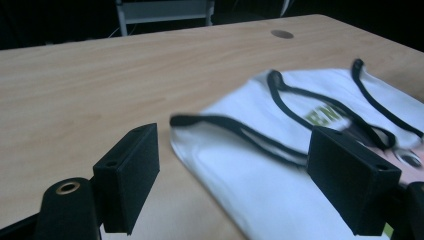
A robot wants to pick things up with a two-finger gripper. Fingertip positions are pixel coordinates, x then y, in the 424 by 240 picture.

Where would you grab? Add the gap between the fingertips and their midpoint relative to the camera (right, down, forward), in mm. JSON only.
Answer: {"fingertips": [[214, 112], [216, 150]], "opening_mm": 51, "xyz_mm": [3, 9, 212]}

